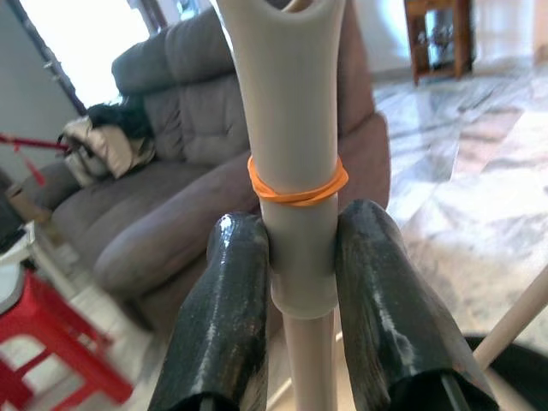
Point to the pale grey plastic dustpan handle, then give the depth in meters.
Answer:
(292, 145), 0.075 meters

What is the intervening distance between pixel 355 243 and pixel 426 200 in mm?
1385

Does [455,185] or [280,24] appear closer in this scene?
[280,24]

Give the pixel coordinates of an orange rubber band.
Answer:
(298,197)

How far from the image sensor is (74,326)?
1.17m

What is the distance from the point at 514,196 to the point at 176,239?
3.715 feet

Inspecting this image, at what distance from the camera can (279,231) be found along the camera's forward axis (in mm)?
88

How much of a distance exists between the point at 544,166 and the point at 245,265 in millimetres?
1564

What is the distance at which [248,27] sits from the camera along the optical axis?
0.06 metres

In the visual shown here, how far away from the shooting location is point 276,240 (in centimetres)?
9.1

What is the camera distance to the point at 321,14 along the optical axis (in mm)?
63

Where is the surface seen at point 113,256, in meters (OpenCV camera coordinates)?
(-0.364, 0.119, 0.782)

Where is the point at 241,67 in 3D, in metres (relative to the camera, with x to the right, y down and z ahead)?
(-0.007, -0.028, 0.071)

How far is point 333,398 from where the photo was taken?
0.14 m

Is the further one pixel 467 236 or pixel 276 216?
pixel 467 236

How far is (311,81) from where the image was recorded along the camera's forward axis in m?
0.07

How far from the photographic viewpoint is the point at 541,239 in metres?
1.00

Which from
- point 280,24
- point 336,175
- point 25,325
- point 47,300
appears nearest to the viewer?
point 280,24

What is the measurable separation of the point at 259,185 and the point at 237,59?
29mm
